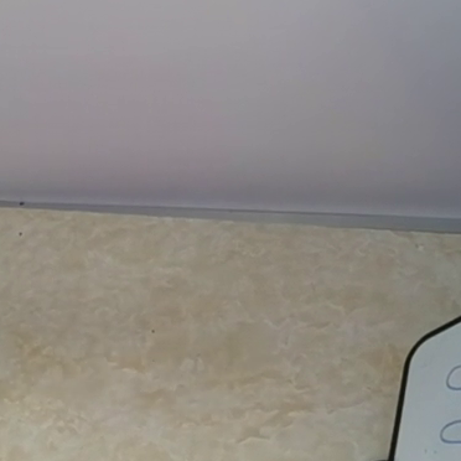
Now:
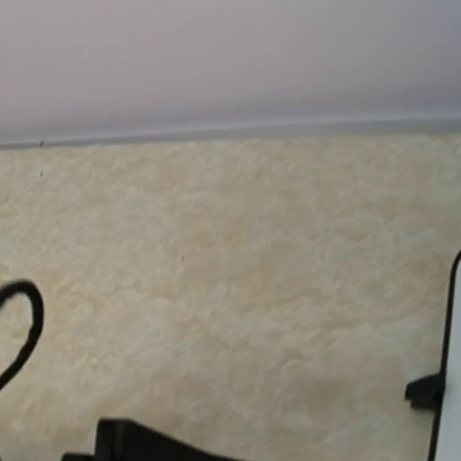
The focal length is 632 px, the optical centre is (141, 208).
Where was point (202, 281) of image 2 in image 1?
[170, 355]
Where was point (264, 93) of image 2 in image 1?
[241, 178]
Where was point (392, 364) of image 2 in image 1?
[344, 448]
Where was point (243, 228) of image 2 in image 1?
[212, 307]
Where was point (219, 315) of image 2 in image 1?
[184, 389]
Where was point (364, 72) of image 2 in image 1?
[338, 167]
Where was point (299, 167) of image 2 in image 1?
[269, 252]
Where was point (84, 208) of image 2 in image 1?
[60, 273]
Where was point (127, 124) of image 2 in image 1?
[107, 194]
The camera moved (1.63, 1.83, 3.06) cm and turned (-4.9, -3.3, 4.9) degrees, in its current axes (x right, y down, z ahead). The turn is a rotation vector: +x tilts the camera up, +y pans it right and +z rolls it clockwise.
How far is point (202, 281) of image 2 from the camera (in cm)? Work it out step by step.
Same point in image 1: (170, 355)
Lens distortion: small
Without the rotation = (170, 355) rotated by (4.9, 3.3, -4.9) degrees = (216, 295)
Parallax in x = 216 - 202 = 14 px
Pixels from centre = 216 - 141 = 75 px
Depth = (focal length × move right - pixels from centre × move ahead) / parallax = (632 × 1.63 - 75 × 3.06) / 14 = (1030.16 - 229.5) / 14 = 800.66 / 14 = 57.2 cm
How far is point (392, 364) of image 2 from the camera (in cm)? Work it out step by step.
Same point in image 1: (344, 448)
Lens distortion: too large to triangulate
Depth ≈ 45.1 cm
